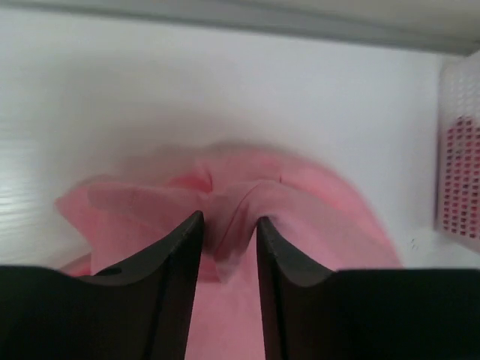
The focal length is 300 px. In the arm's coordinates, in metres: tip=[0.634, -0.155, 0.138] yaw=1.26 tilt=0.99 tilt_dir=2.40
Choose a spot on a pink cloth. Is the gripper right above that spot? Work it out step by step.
Pink cloth: pixel (127, 211)
Where the gripper would land: (160, 200)
Offset right in the image ≈ -0.032 m
Offset up in the image ≈ -0.005 m
Image right, in the arm's axes = (cos(yaw), sin(yaw)) = (cos(1.26), sin(1.26)) = (0.306, 0.952)
Image up, in the arm's axes = (-sin(yaw), cos(yaw)) = (-0.952, 0.306)
Move = offset right * image right + offset up * image up = -0.032 * (0.306, 0.952) + (-0.005) * (-0.952, 0.306) = (-0.005, -0.032) m
New position = tip + move = (0.634, -0.155) + (-0.005, -0.032) = (0.629, -0.187) m
Length of the move = sqrt((-0.005)^2 + (-0.032)^2) = 0.032 m
Lined up (within 0.02 m)? 0.032 >= 0.02, so no
